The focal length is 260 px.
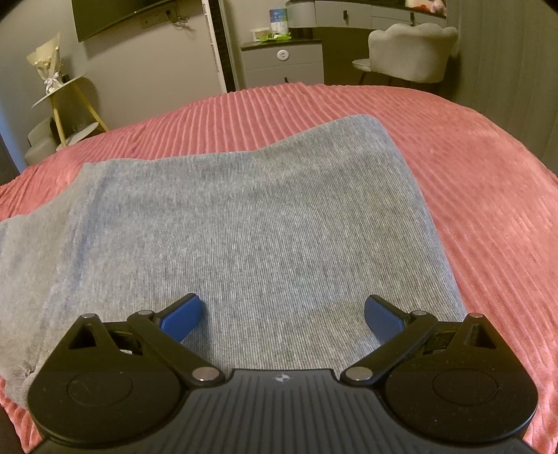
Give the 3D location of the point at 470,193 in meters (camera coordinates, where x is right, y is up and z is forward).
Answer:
(0.186, 0.044, 0.207)

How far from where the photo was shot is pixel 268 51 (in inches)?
40.50

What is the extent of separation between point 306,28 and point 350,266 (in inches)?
54.73

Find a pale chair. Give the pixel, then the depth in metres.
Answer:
(407,53), 0.841 metres

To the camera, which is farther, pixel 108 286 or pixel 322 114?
pixel 322 114

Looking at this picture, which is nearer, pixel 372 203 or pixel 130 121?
pixel 372 203

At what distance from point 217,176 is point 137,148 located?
22.8 centimetres

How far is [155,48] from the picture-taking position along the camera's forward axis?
1234mm

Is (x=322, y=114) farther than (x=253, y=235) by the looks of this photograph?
Yes

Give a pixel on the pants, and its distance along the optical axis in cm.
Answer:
[243, 217], 19.0 cm

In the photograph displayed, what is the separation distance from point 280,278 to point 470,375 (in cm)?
12.4

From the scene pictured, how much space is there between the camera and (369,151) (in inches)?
7.52

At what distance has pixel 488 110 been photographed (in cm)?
84.4

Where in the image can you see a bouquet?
[47,64]

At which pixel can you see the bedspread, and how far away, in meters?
(470,174), 0.226 meters

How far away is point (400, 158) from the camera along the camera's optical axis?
0.613ft

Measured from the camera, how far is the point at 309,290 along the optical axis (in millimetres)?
151

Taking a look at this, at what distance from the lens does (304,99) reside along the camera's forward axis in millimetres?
379

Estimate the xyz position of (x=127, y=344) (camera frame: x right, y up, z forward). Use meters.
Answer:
(-0.057, -0.039, 0.075)

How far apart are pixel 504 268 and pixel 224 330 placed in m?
0.211

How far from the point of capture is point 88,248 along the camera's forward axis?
0.593 ft
